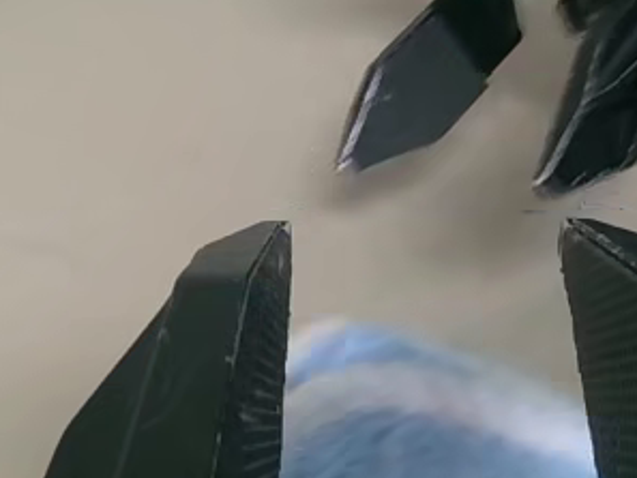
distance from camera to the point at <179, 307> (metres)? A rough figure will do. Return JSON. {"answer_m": 0.08}
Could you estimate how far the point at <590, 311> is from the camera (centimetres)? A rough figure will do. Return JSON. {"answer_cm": 10}
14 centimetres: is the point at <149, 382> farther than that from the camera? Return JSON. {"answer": false}
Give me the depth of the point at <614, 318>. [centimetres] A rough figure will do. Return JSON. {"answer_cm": 9}
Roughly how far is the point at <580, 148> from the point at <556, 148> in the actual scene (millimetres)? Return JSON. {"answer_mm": 5}
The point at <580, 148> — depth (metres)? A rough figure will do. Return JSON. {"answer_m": 0.17}
